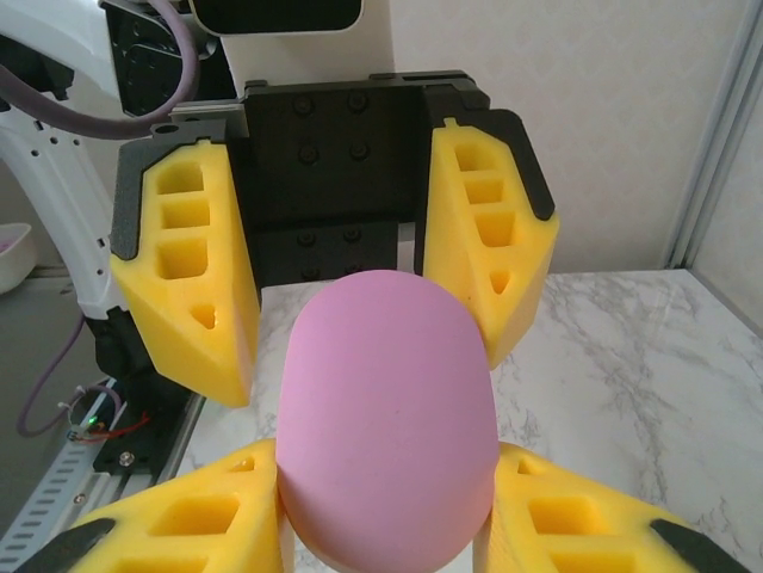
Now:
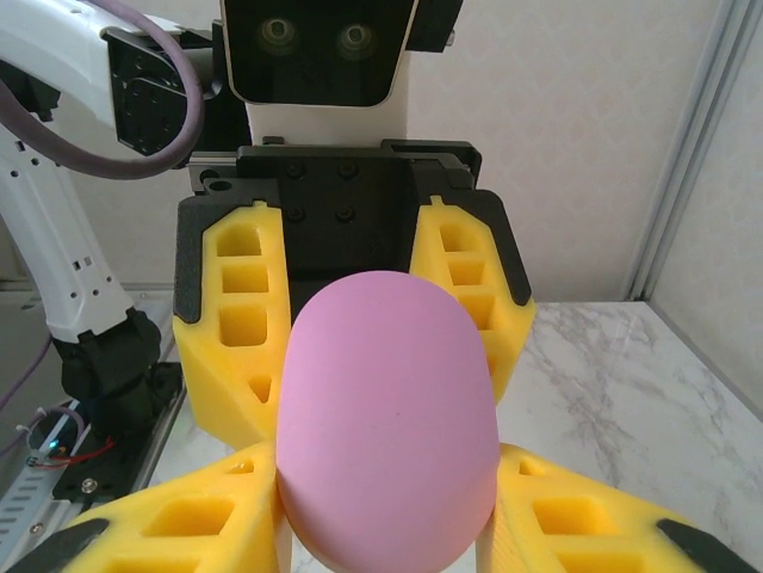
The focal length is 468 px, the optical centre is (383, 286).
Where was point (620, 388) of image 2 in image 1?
[660, 358]
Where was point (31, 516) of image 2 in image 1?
[74, 487]
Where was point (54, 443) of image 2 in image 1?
[93, 419]
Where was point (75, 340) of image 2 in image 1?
[105, 317]
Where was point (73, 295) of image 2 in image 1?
[99, 272]
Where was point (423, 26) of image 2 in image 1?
moved
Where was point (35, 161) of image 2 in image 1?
[53, 140]
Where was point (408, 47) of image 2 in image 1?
out of view
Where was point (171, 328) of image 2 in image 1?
hidden
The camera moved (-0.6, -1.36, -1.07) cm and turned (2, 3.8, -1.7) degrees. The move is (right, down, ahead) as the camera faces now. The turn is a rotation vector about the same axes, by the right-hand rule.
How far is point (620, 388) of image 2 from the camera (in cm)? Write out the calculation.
In image 1: (660, 358)
Lens distortion: small
With the camera's turn undone = (660, 358) rotated by (-2, -3.8, 1.7) degrees = (619, 379)
Disparity in y = 379 − 388 = -9 px, too small to triangulate
Estimated depth ≈ 60.7 cm
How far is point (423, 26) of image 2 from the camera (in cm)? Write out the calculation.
In image 1: it moved, so can't triangulate
Estimated depth ≈ 12.2 cm
